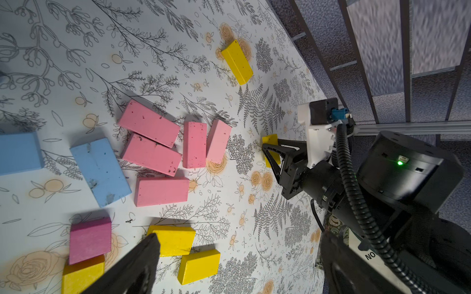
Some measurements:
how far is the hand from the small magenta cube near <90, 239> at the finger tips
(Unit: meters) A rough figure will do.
The gap from the gripper tips to the small magenta cube near <90, 239> is around 0.16m.
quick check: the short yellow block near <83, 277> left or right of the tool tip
The lateral correction needed for the short yellow block near <83, 277> is to the left.
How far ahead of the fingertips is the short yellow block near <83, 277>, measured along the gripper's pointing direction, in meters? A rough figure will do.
In the pointing direction, the distance still to close between the jaws and the short yellow block near <83, 277> is 0.02m.
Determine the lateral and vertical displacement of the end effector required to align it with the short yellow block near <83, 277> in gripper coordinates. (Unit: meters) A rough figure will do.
To line the gripper up with the short yellow block near <83, 277> in its own frame, it should move 0.14m to the left and 0.08m down.
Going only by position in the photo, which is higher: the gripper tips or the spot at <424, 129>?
In the photo, the spot at <424, 129> appears higher than the gripper tips.
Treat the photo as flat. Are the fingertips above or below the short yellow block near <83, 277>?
In the photo, the fingertips are above the short yellow block near <83, 277>.
